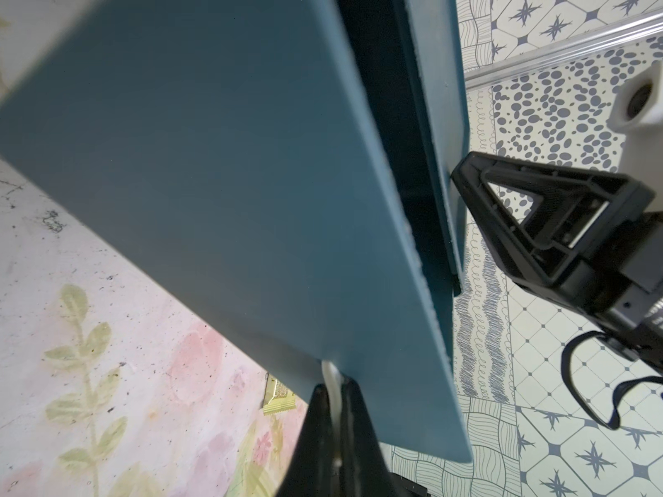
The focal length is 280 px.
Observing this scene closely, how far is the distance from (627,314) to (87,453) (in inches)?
13.01

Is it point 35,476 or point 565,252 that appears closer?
point 565,252

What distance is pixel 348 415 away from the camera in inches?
3.09

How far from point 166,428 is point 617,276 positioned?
1.067 feet

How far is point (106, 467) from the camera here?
0.666ft

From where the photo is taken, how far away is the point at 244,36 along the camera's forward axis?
0.118 feet

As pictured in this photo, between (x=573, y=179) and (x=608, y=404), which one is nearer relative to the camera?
(x=573, y=179)

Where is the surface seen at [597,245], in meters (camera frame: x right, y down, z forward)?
(0.140, -0.001, 0.144)

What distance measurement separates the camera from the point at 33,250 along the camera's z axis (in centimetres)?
17.6

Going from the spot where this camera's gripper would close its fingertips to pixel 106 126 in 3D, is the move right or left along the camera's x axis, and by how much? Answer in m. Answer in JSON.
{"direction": "left", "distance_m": 0.040}

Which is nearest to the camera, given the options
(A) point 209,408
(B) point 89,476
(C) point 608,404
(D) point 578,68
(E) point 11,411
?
(E) point 11,411

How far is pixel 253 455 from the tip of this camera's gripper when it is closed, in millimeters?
285

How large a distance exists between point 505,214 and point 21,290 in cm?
29.1

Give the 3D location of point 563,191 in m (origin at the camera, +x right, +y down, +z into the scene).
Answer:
(0.133, -0.031, 0.157)

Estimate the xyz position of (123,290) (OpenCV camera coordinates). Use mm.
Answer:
(-159, 30, 216)

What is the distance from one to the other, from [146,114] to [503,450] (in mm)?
730

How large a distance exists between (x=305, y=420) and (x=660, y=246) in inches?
7.07

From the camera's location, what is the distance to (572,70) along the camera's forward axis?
58.7 cm

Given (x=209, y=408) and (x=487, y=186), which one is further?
(x=209, y=408)

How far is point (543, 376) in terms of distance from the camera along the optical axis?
0.530 m

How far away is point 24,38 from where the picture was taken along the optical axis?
0.176 m

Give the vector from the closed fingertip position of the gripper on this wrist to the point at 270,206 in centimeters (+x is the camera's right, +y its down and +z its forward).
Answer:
(-1.3, -5.6, -4.6)

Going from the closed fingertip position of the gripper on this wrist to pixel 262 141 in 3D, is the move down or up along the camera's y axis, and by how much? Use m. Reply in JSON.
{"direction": "up", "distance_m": 0.064}

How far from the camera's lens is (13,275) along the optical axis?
0.169 m

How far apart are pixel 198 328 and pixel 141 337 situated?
0.049m

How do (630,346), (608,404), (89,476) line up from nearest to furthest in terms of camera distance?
(630,346) < (89,476) < (608,404)

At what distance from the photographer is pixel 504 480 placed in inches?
21.03
